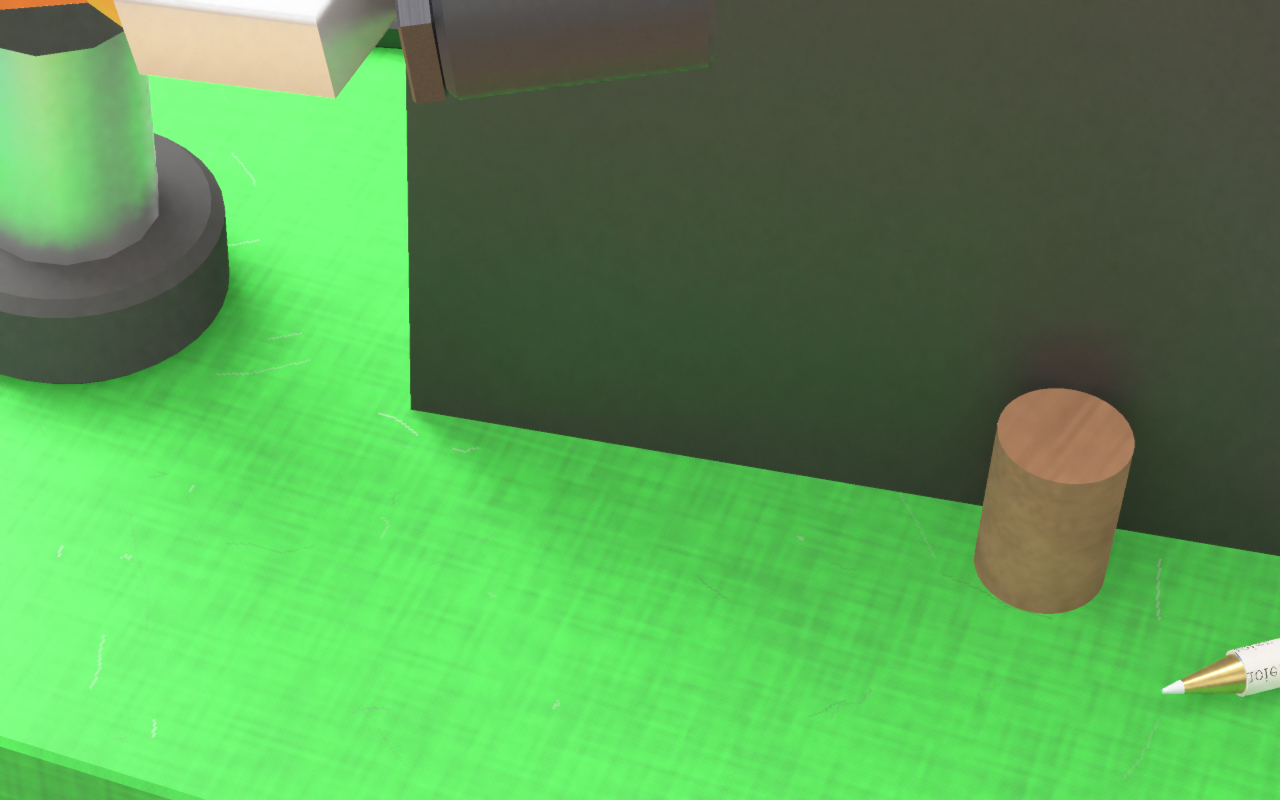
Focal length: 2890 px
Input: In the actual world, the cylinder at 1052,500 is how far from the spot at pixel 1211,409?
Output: 58 millimeters
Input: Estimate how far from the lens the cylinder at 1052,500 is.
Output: 808 millimeters
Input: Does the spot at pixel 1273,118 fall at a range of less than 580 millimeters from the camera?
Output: no
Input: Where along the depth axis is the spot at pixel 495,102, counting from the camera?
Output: 801 millimeters
